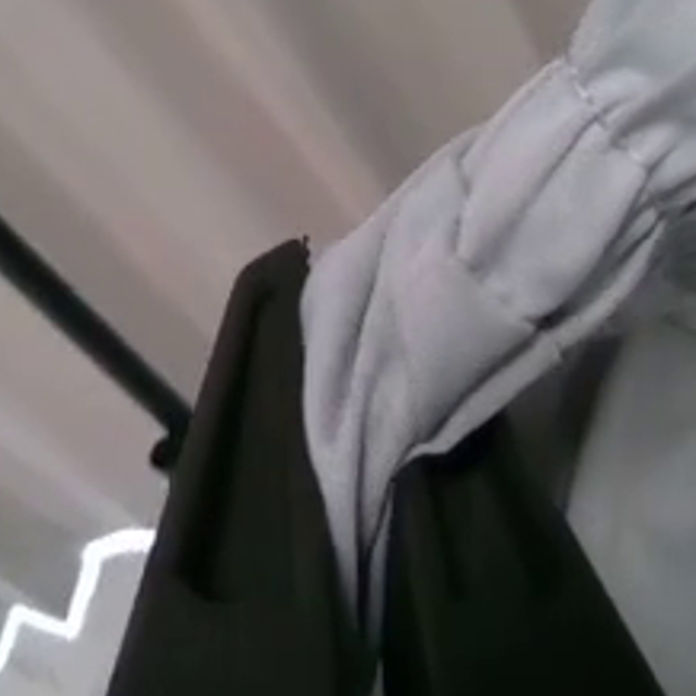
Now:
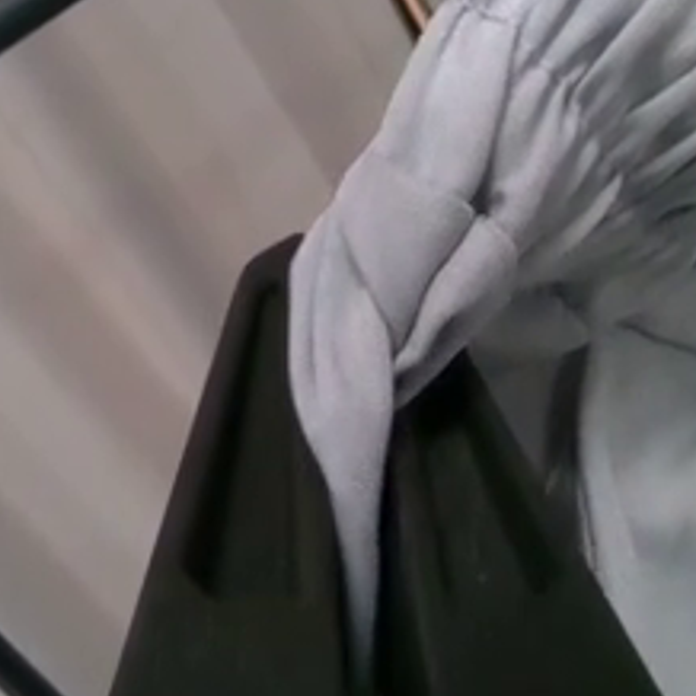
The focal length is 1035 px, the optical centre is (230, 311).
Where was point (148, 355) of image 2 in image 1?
[207, 38]
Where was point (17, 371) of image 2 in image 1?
[69, 50]
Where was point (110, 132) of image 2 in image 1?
out of view
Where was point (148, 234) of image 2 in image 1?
out of view
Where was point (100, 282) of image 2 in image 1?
out of view
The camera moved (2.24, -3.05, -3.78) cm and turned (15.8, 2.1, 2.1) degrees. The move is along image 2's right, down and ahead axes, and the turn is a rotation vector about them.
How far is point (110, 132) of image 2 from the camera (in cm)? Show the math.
Match in image 1: out of view, so can't triangulate
Depth ~ 109.7 cm
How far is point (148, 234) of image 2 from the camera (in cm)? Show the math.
Match in image 1: out of view, so can't triangulate
Depth ~ 115.1 cm
